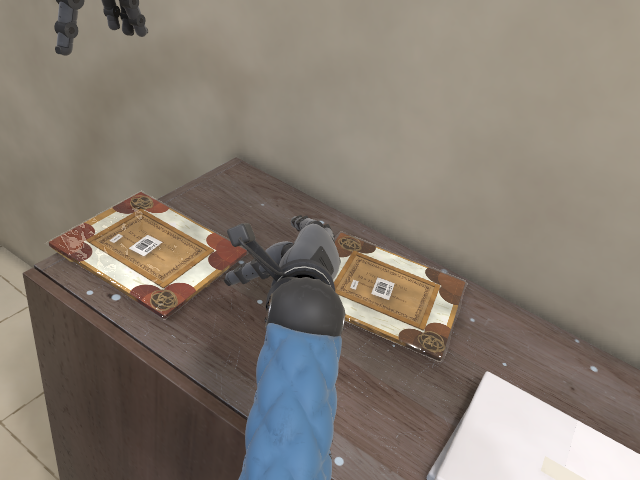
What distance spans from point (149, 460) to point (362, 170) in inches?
22.98

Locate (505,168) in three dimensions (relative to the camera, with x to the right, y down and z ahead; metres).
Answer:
(0.280, -0.108, 0.874)

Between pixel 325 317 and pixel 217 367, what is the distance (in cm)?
31.4

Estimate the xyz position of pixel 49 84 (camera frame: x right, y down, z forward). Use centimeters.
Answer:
(-65.8, -37.8, 140.5)

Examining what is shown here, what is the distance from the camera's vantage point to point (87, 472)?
3.475ft

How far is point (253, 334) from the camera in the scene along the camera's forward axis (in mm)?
812

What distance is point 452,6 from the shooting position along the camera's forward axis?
0.809m

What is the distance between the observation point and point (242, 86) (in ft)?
3.543

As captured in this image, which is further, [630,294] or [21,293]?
[21,293]

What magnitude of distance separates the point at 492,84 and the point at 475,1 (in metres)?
0.115

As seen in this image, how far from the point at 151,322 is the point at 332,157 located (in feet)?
1.444

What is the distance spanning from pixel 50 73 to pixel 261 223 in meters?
0.754

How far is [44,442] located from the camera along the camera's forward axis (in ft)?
4.796

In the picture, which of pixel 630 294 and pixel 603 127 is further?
pixel 630 294

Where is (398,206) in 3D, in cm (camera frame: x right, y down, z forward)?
(13.7, -5.9, 101.1)

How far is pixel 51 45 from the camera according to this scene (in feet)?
4.374

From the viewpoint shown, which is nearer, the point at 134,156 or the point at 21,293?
the point at 134,156

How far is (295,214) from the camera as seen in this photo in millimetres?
1052

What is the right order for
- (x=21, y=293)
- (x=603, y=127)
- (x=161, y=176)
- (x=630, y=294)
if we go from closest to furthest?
(x=603, y=127) → (x=630, y=294) → (x=161, y=176) → (x=21, y=293)

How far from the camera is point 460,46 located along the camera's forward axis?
828 mm

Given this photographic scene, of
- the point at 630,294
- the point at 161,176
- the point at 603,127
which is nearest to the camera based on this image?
the point at 603,127

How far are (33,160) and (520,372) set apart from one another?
1390 millimetres

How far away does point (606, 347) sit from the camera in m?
0.917
